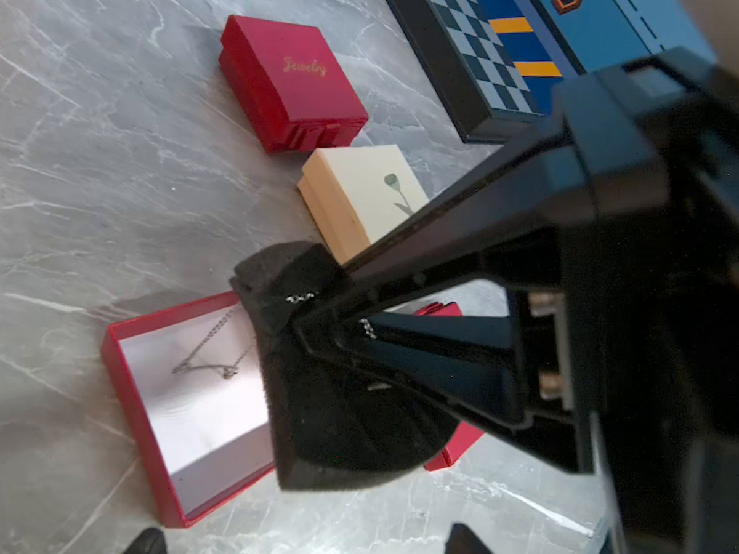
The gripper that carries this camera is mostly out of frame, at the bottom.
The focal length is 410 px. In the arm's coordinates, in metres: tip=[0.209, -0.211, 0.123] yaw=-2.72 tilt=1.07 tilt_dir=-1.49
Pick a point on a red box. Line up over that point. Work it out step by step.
Red box: pixel (294, 93)
Spot straight below the gripper: (173, 551)
Error right in the image ≈ 0.029 m
Error up in the image ≈ 0.256 m
Image right, in the arm's axes = (cos(yaw), sin(yaw)) = (cos(-2.72), sin(-2.72)) = (-0.912, -0.409)
Image up, in the arm's axes = (-sin(yaw), cos(yaw)) = (0.409, -0.912)
Move = error right * image right + error up * image up = 0.029 * (-0.912, -0.409) + 0.256 * (0.409, -0.912) = (0.078, -0.245) m
Target = tip + move = (0.209, -0.211) + (0.078, -0.245) = (0.287, -0.456) m
Length of the move = sqrt(0.078^2 + (-0.245)^2) = 0.257 m
Lined up to begin with (within 0.02 m)? 0.257 >= 0.02, so no
